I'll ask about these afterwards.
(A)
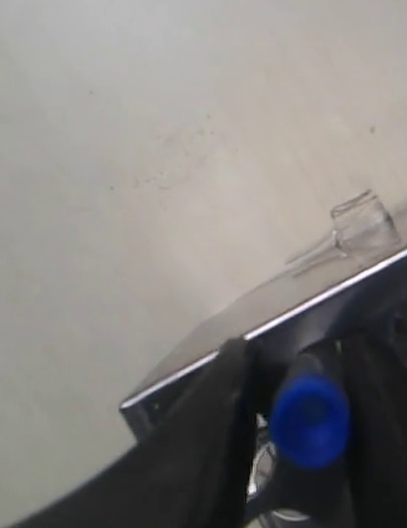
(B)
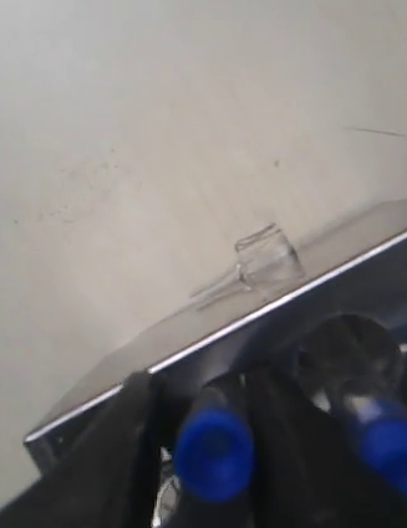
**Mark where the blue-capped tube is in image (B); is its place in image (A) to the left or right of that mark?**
Right

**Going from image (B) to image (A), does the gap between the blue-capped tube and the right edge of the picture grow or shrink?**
Shrink

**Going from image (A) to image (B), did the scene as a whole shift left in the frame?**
Yes

